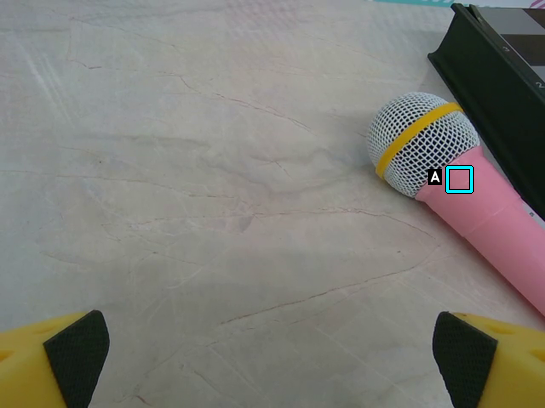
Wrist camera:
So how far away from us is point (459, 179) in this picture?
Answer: 15 cm
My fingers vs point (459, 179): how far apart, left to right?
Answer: right by 9 cm
